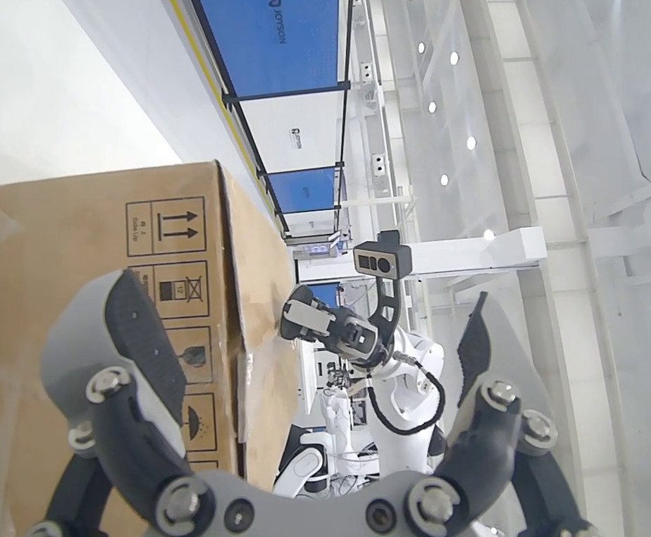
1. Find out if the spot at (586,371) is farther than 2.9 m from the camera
yes
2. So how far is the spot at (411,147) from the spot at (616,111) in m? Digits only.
3.24
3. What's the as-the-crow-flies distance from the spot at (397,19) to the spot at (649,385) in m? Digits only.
7.19
